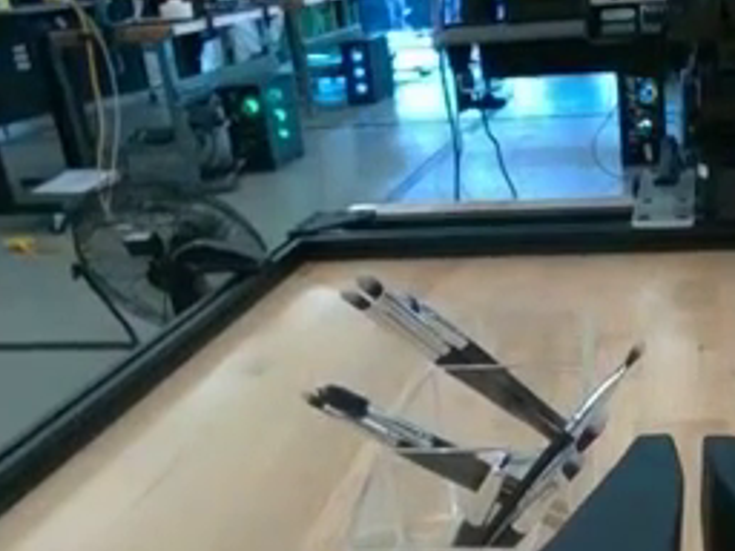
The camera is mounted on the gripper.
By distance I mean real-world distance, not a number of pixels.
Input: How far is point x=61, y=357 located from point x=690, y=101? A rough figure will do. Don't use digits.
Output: one hundred six inches
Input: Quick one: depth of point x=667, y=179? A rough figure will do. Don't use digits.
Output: thirty inches
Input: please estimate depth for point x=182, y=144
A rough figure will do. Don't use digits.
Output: one hundred eighty-one inches
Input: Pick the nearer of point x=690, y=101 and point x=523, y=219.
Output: point x=690, y=101
